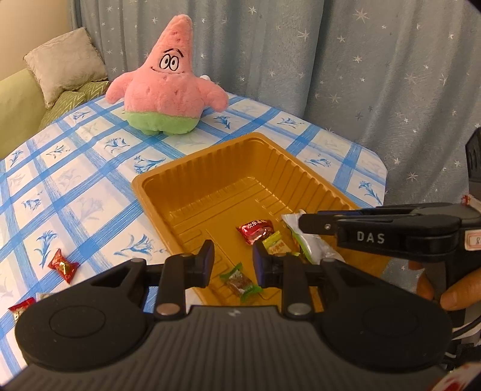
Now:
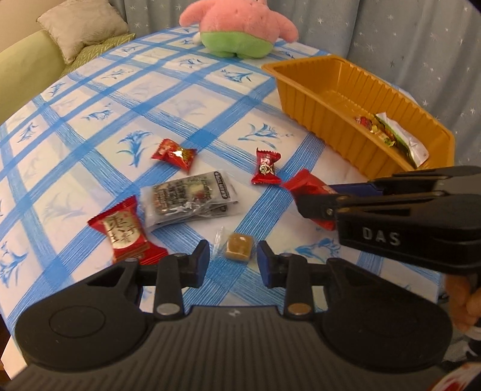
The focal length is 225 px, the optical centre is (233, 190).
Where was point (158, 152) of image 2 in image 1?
[52, 262]
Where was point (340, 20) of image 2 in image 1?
[292, 70]
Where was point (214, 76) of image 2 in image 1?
[124, 166]
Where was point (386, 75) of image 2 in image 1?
[352, 130]
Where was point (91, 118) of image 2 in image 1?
[27, 205]
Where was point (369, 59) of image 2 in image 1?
[332, 111]
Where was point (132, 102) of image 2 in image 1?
[55, 193]
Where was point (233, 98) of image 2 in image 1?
[129, 199]
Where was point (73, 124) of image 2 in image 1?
[16, 208]
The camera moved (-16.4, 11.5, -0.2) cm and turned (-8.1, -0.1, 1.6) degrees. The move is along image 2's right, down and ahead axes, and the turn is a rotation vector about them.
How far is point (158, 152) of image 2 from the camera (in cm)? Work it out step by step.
Match in image 1: (52, 262)
Lens distortion: too large to triangulate
Depth ≈ 23.5 cm
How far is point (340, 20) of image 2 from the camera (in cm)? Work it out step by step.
Match in image 1: (292, 70)
Lens distortion: too large to triangulate
Depth ≈ 44.6 cm
